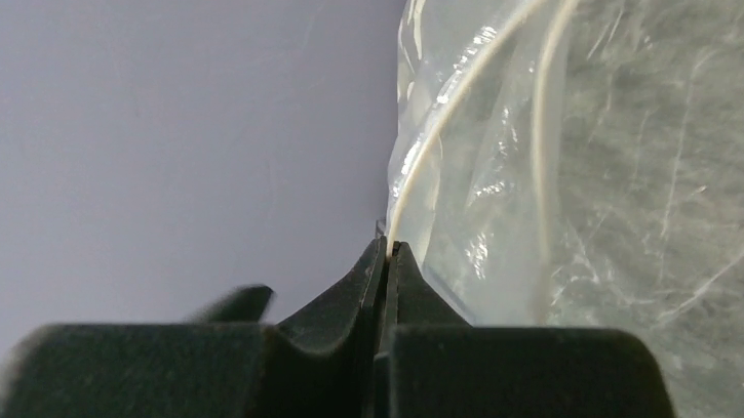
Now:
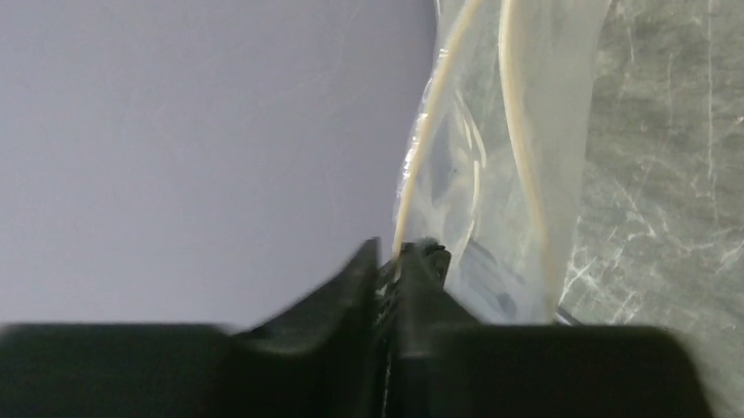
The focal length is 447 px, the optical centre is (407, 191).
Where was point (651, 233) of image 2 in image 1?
[594, 279]
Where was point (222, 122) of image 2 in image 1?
[162, 84]
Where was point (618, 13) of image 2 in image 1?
[602, 58]
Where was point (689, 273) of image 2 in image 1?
[624, 324]
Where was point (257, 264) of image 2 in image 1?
[178, 243]
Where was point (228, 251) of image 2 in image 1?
[147, 225]
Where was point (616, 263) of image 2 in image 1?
[554, 301]
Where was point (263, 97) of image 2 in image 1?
[214, 65]
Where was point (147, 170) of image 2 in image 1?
[64, 122]
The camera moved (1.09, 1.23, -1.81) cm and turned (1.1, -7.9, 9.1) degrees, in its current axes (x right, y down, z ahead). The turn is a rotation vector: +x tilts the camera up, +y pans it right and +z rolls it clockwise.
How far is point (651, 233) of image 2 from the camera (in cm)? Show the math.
Match in image 1: (594, 279)
Lens distortion: small
With the camera's turn undone = (594, 279) rotated by (-1.1, 7.9, -9.1) degrees = (686, 257)
Shift in x = 686 - 651 = 35 px
Pixels from centre = 686 - 407 = 279 px
Depth = (focal length * move right - pixels from centre * move ahead) / shift = (447 * 1.09 - 279 * (-1.81)) / 35 = (487.23 - (-504.99)) / 35 = 992.22 / 35 = 28.3 cm
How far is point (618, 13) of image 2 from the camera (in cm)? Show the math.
Match in image 1: (602, 58)
Lens distortion: small
With the camera's turn undone = (602, 58) rotated by (-1.1, 7.9, -9.1) degrees = (654, 22)
Shift in x = 654 - 618 = 36 px
Pixels from centre = 654 - 407 = 247 px
Depth = (focal length * move right - pixels from centre * move ahead) / shift = (447 * 1.09 - 247 * (-1.81)) / 36 = (487.23 - (-447.07)) / 36 = 934.3 / 36 = 26.0 cm
